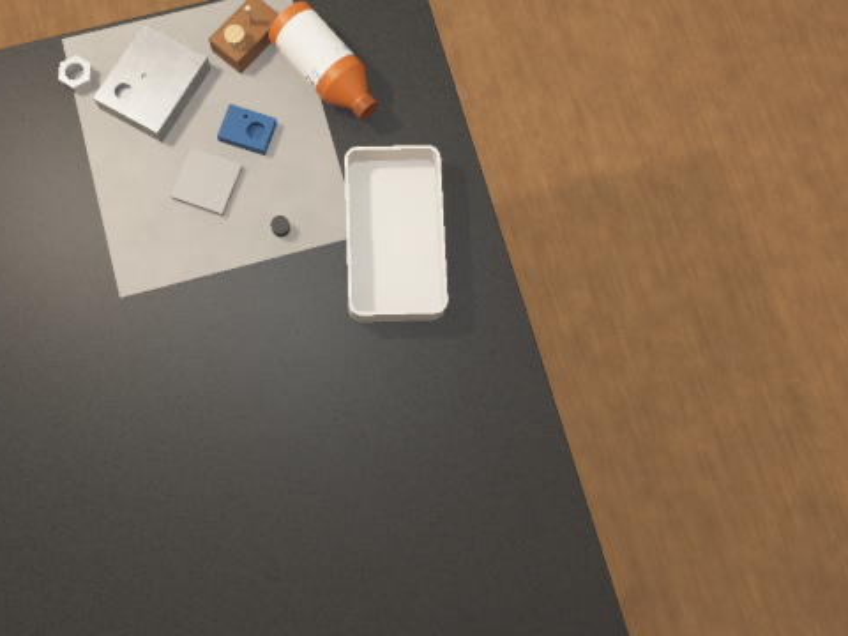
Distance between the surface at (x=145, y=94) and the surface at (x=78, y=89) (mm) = 93 mm
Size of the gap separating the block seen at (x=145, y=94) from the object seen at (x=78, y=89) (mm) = 23 mm
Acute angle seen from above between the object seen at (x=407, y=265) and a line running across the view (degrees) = 87 degrees
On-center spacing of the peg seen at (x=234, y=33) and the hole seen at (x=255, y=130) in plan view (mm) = 116 mm
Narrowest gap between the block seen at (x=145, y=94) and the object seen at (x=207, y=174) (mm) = 38 mm
